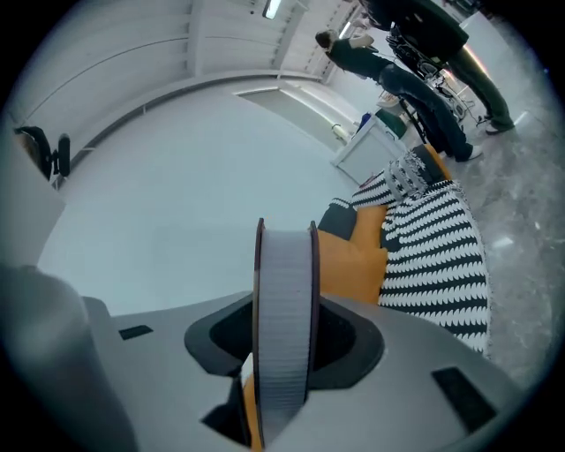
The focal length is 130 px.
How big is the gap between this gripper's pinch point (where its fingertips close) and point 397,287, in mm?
520

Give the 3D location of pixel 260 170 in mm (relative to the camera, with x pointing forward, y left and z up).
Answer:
(860, 152, 363)

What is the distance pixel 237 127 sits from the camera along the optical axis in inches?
38.43

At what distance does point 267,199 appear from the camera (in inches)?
31.17

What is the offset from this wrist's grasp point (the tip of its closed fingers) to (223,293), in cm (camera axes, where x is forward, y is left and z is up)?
(43.1, 26.2, -25.7)

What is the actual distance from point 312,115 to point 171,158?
90.44 inches

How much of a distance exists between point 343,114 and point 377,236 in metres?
3.143

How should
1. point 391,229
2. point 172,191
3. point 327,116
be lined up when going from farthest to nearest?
point 327,116 > point 172,191 > point 391,229

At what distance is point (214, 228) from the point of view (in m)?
0.636

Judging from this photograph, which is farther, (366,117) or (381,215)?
(366,117)

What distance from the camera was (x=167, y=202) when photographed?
1.962 ft

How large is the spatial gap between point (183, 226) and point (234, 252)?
0.984ft

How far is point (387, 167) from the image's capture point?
60.0 centimetres

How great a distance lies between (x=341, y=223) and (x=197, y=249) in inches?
31.09

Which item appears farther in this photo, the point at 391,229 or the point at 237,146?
the point at 237,146

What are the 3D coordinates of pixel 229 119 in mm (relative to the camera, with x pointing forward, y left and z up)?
(1001, 492, 968)

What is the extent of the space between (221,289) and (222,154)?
0.836 m

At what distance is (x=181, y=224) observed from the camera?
58.8 centimetres

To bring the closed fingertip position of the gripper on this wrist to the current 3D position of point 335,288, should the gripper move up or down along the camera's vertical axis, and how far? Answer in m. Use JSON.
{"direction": "down", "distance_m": 0.176}

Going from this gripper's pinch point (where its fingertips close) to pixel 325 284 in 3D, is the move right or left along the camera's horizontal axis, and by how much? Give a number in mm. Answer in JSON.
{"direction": "right", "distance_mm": 161}

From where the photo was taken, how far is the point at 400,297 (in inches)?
13.22

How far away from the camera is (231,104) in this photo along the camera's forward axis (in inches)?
44.11

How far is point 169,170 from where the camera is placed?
66.4 cm

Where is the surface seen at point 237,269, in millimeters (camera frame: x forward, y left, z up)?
(599, 215, -213)

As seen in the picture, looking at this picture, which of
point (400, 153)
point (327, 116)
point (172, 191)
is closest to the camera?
point (172, 191)

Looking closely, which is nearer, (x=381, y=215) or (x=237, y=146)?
(x=381, y=215)

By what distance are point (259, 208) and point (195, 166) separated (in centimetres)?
51.4
